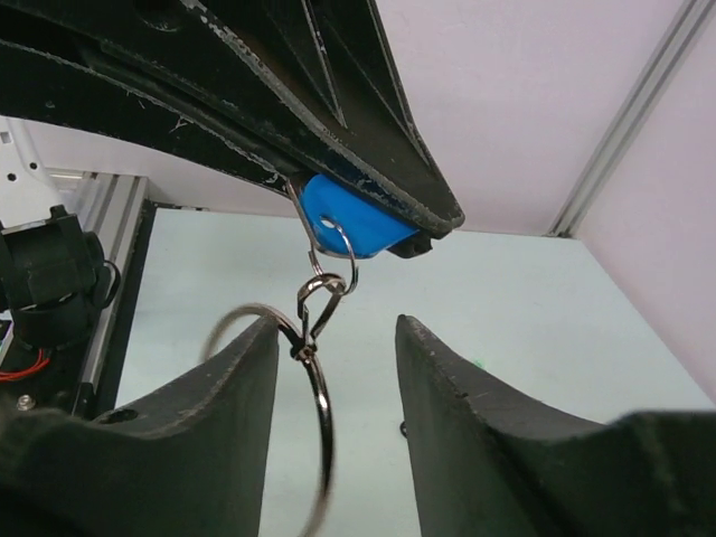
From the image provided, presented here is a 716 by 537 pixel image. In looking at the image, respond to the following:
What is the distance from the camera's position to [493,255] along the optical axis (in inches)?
30.04

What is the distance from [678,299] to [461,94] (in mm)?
420

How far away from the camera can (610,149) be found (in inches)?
31.29

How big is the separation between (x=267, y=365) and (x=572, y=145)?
2.669ft

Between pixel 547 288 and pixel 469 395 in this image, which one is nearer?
pixel 469 395

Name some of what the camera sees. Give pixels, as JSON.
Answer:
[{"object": "keyring", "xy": [321, 415]}]

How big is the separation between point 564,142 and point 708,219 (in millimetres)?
239

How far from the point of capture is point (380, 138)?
0.119 meters

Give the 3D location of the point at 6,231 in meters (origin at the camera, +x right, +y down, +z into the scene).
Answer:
(-0.275, -0.029, 0.361)

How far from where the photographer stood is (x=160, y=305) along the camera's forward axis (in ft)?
1.769

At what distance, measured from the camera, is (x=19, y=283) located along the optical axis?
0.371m

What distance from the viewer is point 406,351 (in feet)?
0.386

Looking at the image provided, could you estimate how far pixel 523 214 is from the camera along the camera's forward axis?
88.3 centimetres

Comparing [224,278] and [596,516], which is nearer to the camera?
[596,516]

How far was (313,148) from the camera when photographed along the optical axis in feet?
0.345

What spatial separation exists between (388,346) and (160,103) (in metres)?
0.493

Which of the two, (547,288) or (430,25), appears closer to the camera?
(430,25)

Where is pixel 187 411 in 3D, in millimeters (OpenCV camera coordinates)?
(-28, 23, 76)
